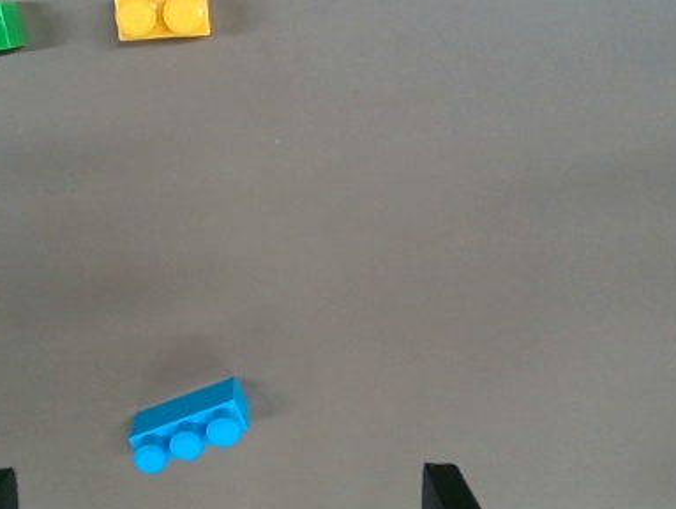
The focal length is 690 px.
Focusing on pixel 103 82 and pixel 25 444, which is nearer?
pixel 103 82

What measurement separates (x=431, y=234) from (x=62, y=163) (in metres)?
0.299

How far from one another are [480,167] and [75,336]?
1.182ft

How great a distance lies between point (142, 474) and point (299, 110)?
1.160 ft

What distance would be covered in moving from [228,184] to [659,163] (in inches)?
13.64

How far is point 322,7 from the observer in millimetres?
496

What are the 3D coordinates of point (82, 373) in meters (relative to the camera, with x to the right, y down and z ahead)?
(-0.218, 0.102, 0.569)

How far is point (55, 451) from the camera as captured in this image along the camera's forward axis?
1.940 ft

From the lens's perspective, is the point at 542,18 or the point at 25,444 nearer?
the point at 542,18

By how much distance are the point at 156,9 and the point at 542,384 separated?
45.3cm

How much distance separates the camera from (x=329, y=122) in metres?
0.526

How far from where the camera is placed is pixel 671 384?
25.62 inches

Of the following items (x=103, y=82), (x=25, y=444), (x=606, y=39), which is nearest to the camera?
(x=103, y=82)

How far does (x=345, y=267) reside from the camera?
22.40 inches

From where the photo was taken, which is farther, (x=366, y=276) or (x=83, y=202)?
(x=366, y=276)

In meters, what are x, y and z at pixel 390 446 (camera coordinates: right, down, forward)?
(0.046, 0.172, 0.635)

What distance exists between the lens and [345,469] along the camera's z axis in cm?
63.7

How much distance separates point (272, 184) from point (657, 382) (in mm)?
392

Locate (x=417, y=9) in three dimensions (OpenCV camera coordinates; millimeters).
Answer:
(58, -182, 506)

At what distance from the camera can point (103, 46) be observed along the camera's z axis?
19.02 inches

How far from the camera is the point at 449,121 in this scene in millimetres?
539

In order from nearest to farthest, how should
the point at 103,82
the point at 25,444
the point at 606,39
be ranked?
the point at 103,82 → the point at 606,39 → the point at 25,444

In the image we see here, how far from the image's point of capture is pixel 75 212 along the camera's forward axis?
1.710 ft
